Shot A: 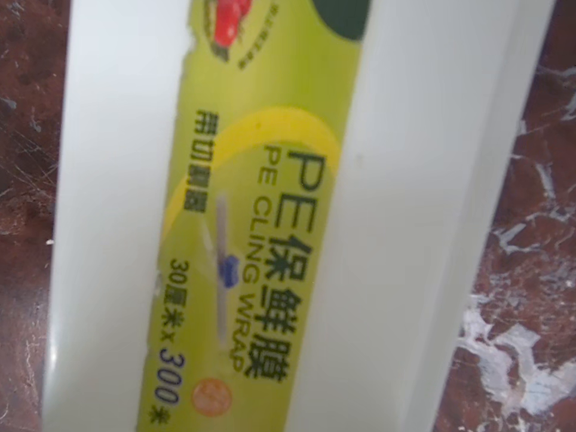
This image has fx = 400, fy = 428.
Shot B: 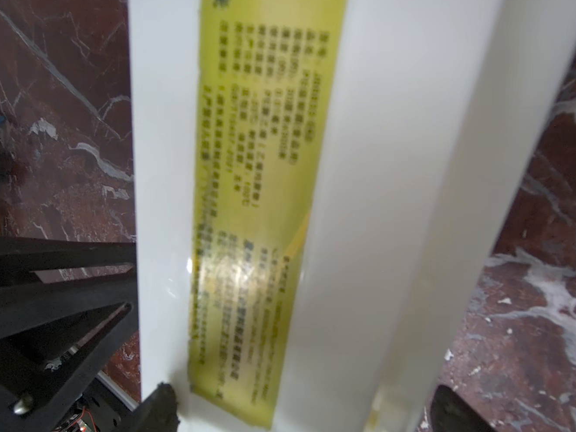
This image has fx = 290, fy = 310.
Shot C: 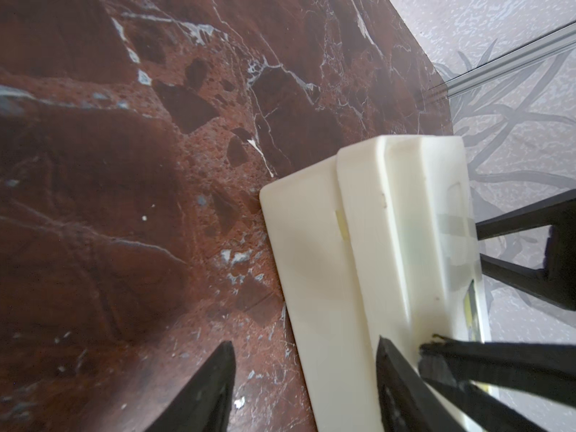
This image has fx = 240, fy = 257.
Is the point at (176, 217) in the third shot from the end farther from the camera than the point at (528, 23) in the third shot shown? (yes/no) No
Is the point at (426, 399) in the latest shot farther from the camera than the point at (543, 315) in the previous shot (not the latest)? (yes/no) No
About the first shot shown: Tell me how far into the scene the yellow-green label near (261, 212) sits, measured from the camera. 0.073 meters
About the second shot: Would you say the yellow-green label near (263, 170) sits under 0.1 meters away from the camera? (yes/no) Yes
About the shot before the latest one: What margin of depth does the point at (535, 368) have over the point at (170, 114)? 0.055 meters
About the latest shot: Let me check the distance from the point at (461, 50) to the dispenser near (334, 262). 0.676 meters
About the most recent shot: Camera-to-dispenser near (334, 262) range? 0.117 meters
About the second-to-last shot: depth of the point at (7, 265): 0.136 meters
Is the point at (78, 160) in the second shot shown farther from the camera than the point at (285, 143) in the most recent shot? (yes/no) Yes
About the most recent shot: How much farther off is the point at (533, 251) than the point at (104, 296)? 0.425 meters
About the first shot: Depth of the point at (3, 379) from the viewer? 0.164 meters
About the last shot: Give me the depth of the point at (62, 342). 0.091 meters
